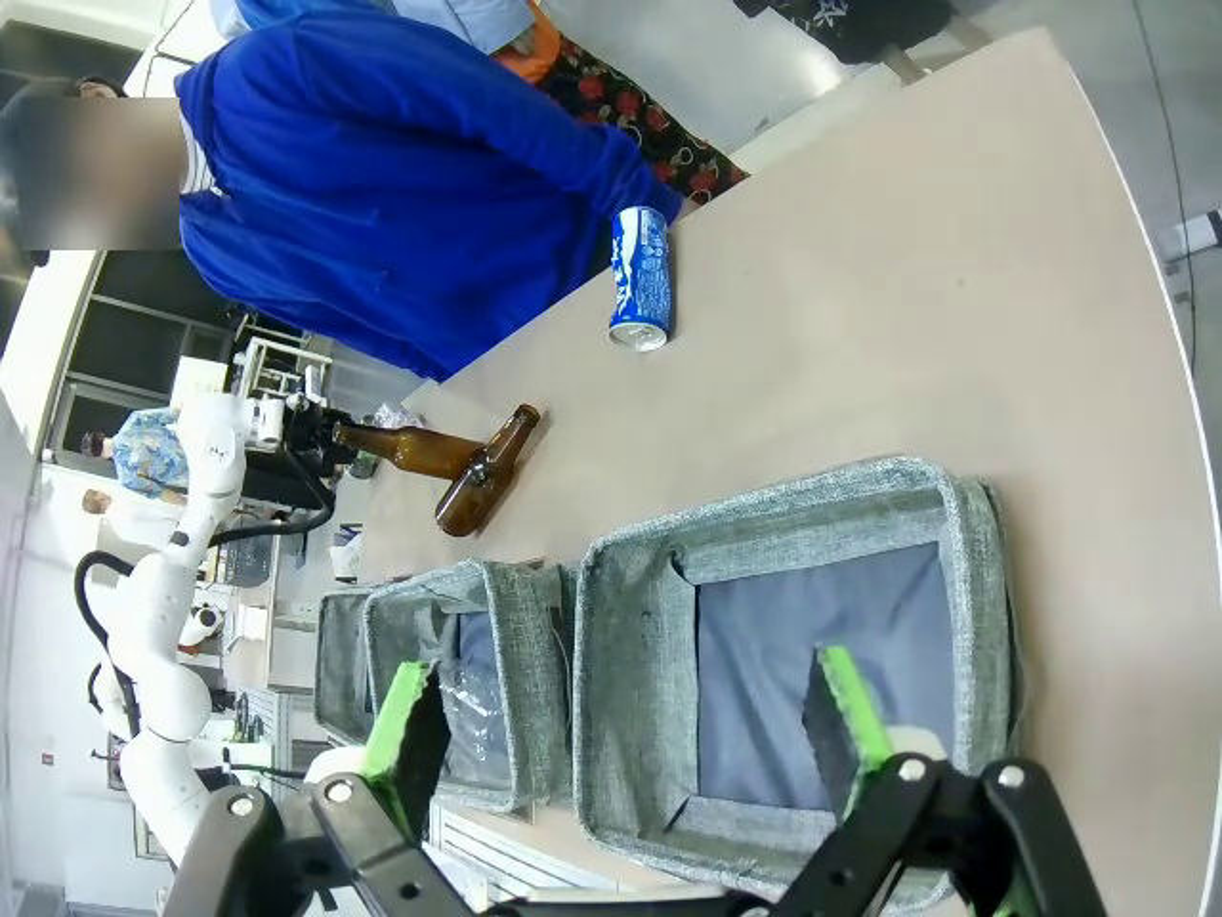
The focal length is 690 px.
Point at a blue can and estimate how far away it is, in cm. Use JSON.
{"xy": [638, 230], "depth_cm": 59.5}
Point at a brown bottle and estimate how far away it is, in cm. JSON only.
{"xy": [468, 505], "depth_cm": 78.8}
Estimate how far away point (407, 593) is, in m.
0.71
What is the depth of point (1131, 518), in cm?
28.0
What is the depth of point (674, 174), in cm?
128.2
